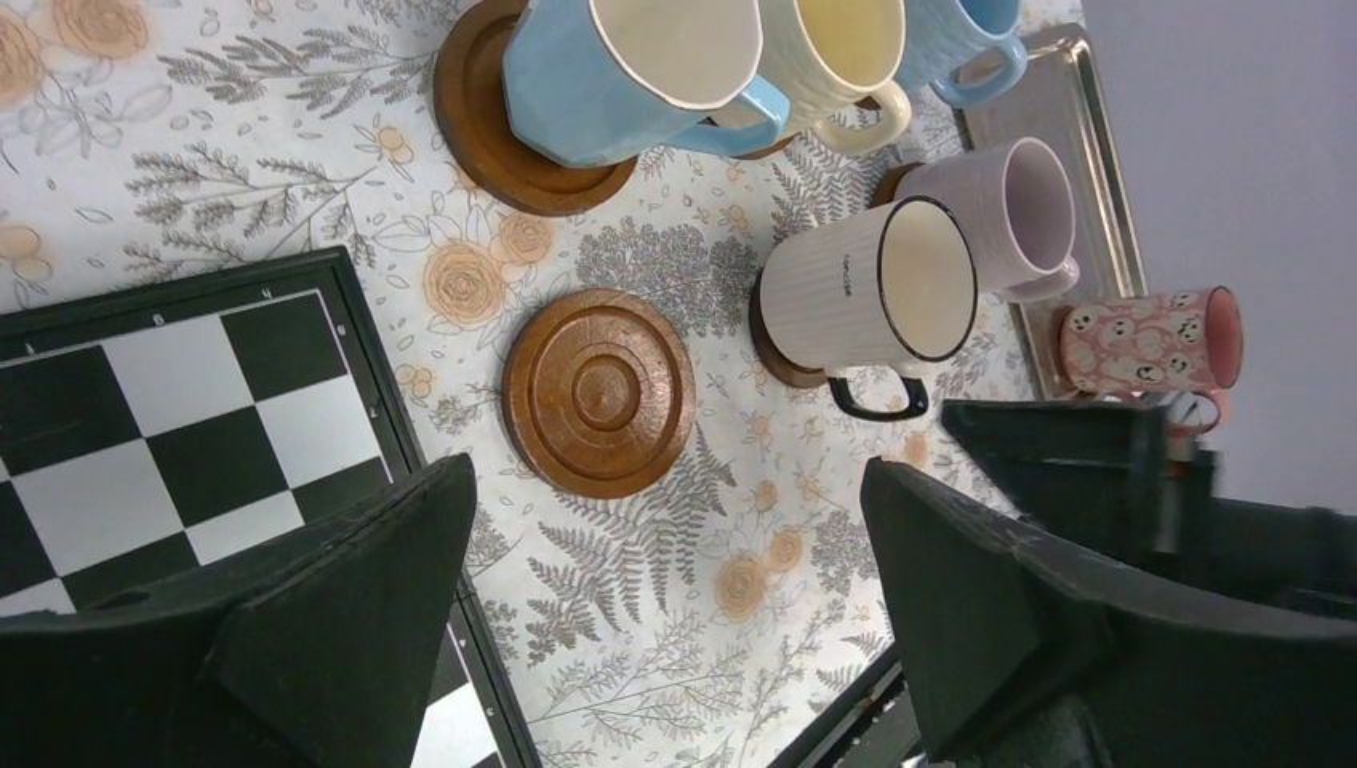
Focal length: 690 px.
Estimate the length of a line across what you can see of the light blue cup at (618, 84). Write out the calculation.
Actual size ≈ 11.4 cm
Opposite edges: (504, 84), (768, 84)
Size in the image = 768 − 504 = 264 px
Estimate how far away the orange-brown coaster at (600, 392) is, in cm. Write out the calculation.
Actual size ≈ 10.7 cm
Opposite edges: (598, 290), (598, 496)
Size in the image = 496 − 290 = 206 px
Depth = focal length × actual size ÷ size in the image = 690 × 10.7 ÷ 206 = 35.8 cm
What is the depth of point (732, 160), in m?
0.426
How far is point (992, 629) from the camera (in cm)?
9.3
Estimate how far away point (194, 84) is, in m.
0.269
